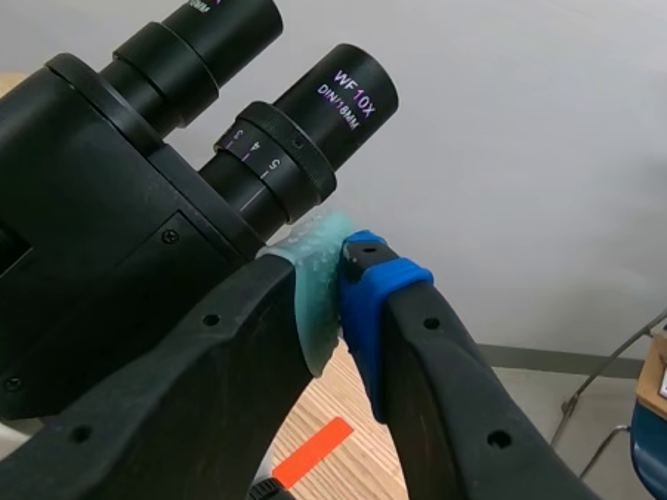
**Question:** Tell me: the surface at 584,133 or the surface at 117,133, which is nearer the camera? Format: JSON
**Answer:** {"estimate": "surface at 117,133"}

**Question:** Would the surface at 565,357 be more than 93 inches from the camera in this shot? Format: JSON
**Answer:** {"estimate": false}

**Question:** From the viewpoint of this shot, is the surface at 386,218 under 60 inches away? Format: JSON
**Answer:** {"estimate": true}

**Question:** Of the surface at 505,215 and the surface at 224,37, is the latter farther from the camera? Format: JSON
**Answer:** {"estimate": false}

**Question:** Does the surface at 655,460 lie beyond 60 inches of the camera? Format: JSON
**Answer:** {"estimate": false}

